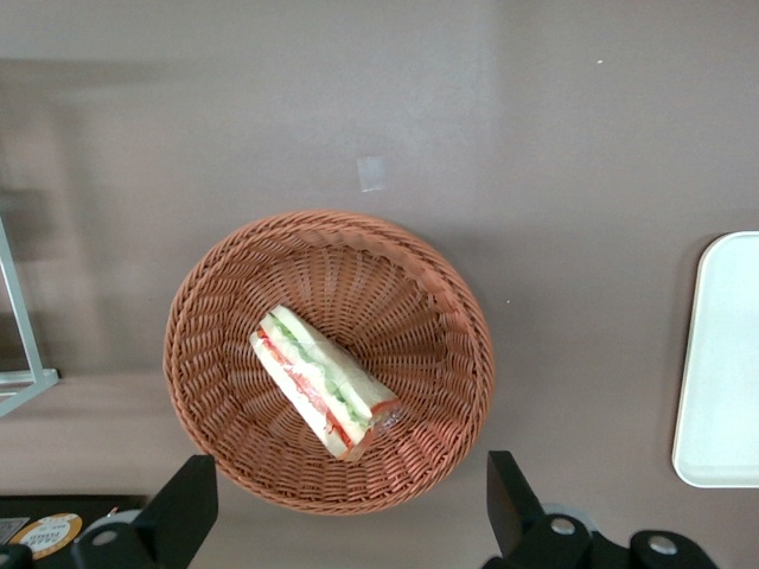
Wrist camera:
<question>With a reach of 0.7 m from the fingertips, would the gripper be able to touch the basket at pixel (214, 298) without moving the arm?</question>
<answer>yes</answer>
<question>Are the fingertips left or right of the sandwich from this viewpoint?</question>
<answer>right</answer>
